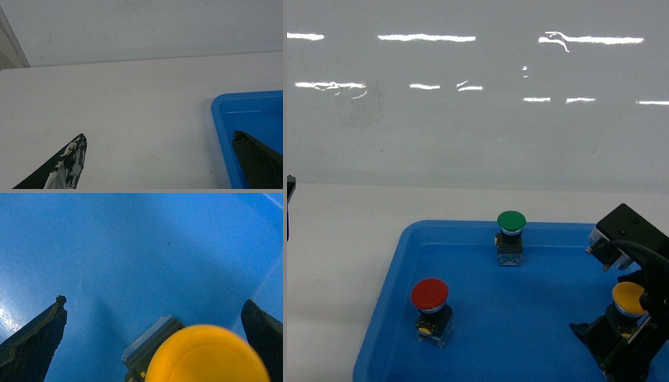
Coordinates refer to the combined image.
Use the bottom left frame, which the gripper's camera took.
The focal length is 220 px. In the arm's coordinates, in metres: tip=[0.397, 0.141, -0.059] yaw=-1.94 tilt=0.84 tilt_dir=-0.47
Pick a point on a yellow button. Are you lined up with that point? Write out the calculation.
Yellow button: at (206, 355)
Going straight down, the gripper lands at: (141, 314)
Error right in the image ~ 0.011 m
Error up in the image ~ -0.016 m
Image right, in the arm's axes = (cos(yaw), sin(yaw)) = (cos(-1.94), sin(-1.94)) = (-0.361, -0.933)
Image up, in the arm's axes = (-sin(yaw), cos(yaw)) = (0.933, -0.361)
Move = error right * image right + error up * image up = 0.011 * (-0.361, -0.933) + (-0.016) * (0.933, -0.361) = (-0.019, -0.004) m
Goal = tip + move = (0.397, 0.141) + (-0.019, -0.004) = (0.378, 0.137) m
Distance to move = sqrt((-0.019)**2 + (-0.004)**2) = 0.019 m
Lined up (within 0.02 m)? 0.019 < 0.02, so yes
